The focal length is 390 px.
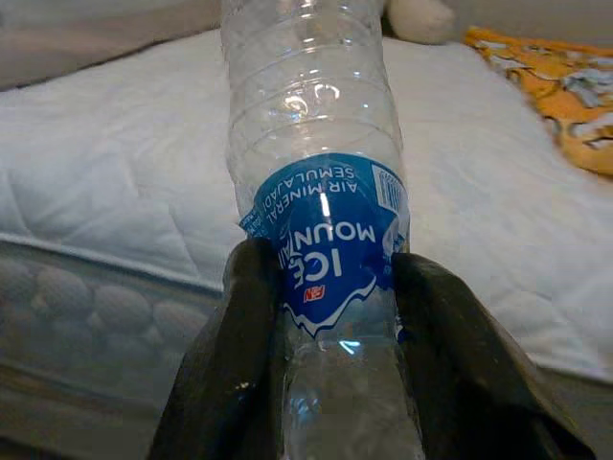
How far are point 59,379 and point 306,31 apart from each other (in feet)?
1.980

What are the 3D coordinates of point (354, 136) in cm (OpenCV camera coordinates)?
(1.4, -2.5, 10.9)

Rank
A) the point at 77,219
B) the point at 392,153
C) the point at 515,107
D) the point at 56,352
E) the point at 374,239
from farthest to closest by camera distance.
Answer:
the point at 515,107
the point at 56,352
the point at 77,219
the point at 392,153
the point at 374,239

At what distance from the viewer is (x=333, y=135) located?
0.108 m

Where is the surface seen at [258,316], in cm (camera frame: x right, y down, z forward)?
(-0.8, 1.5, 6.6)

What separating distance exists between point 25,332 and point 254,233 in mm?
531

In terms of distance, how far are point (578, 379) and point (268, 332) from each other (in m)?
0.394

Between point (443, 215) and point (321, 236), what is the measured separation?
0.363 metres

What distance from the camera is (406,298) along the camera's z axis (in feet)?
0.275

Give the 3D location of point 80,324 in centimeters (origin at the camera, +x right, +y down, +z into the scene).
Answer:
(-26.8, 11.5, 46.4)

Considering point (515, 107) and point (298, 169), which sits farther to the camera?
point (515, 107)

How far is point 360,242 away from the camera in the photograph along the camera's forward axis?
0.088 meters

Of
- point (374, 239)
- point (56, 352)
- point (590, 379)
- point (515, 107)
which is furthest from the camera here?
point (515, 107)

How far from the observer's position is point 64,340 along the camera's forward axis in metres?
0.487

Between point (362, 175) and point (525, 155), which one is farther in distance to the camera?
point (525, 155)

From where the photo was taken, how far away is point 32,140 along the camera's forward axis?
467 mm

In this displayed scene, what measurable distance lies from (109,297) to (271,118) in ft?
1.295

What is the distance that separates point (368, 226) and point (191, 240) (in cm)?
33.6

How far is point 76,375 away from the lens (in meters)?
0.526

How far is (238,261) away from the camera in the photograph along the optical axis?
8.5cm

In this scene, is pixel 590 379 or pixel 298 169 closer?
pixel 298 169

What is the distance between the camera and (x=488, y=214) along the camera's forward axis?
0.426 meters

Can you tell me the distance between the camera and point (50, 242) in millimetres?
418
